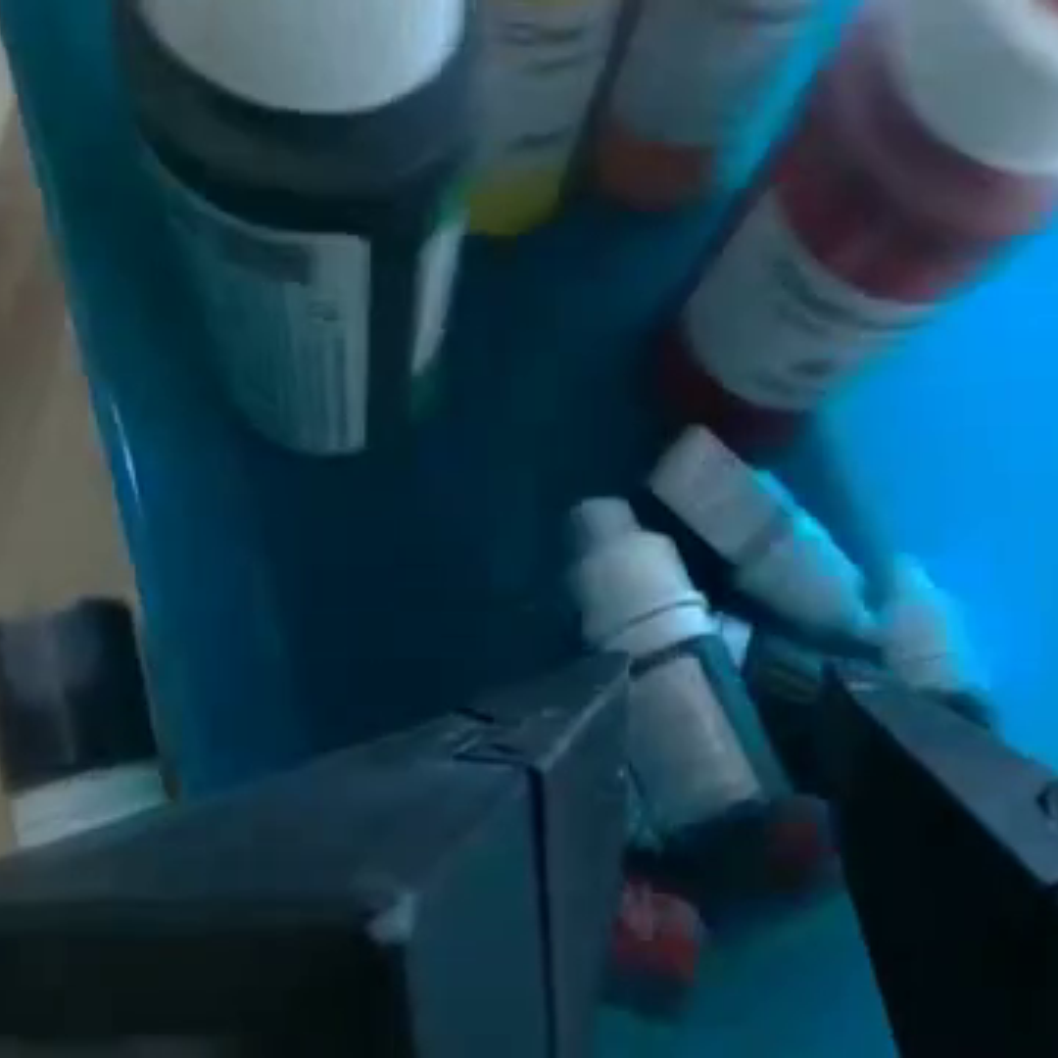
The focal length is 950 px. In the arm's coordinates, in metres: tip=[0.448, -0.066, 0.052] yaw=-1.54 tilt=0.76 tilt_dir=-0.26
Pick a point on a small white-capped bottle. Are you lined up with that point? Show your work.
Small white-capped bottle: at (659, 636)
Where the gripper would land if it went straight down: (693, 715)
Gap right in the image ≈ -0.005 m
Gap up in the image ≈ 0.010 m
Image right, in the arm's axes = (cos(yaw), sin(yaw)) = (cos(-1.54), sin(-1.54)) = (0.031, -1.000)
Image up, in the arm's axes = (-sin(yaw), cos(yaw)) = (1.000, 0.031)
Move = gap right * image right + gap up * image up = -0.005 * (0.031, -1.000) + 0.010 * (1.000, 0.031) = (0.010, 0.005) m
Target = tip + move = (0.448, -0.066) + (0.010, 0.005) = (0.458, -0.061) m
Distance to move = sqrt(0.010^2 + 0.005^2) = 0.011 m
Lined up (within 0.02 m)? 0.011 < 0.02, so yes
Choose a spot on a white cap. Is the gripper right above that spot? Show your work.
White cap: at (307, 42)
Where the gripper would land if it went straight down: (693, 715)
Gap right in the image ≈ -0.051 m
Gap up in the image ≈ 0.042 m
Image right, in the arm's axes = (cos(yaw), sin(yaw)) = (cos(-1.54), sin(-1.54)) = (0.031, -1.000)
Image up, in the arm's axes = (-sin(yaw), cos(yaw)) = (1.000, 0.031)
Move = gap right * image right + gap up * image up = -0.051 * (0.031, -1.000) + 0.042 * (1.000, 0.031) = (0.040, 0.052) m
Target = tip + move = (0.448, -0.066) + (0.040, 0.052) = (0.488, -0.014) m
Distance to move = sqrt(0.040^2 + 0.052^2) = 0.066 m
Lined up (within 0.02 m)? 0.066 >= 0.02, so no
